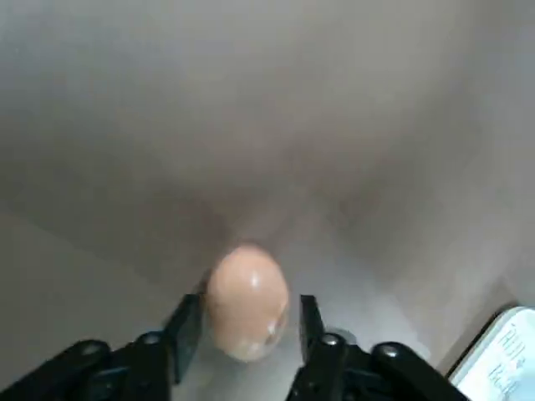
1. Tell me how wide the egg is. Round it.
4cm
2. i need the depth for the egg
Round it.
14cm
